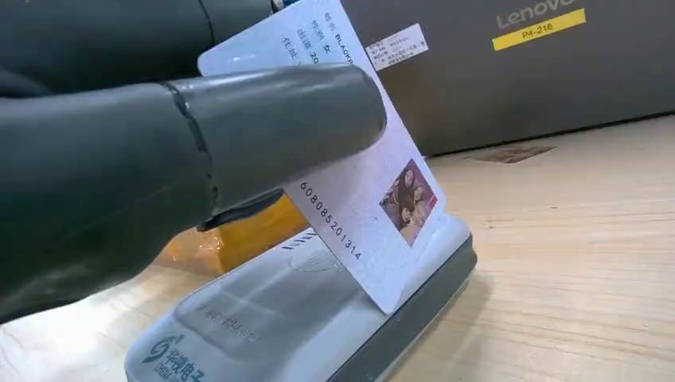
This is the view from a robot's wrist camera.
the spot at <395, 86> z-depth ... 0.392 m
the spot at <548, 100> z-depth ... 0.340 m
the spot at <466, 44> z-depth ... 0.339 m
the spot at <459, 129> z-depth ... 0.395 m
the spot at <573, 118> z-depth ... 0.342 m
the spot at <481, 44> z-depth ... 0.334 m
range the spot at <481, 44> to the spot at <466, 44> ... 0.015 m
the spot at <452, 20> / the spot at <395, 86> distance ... 0.090 m
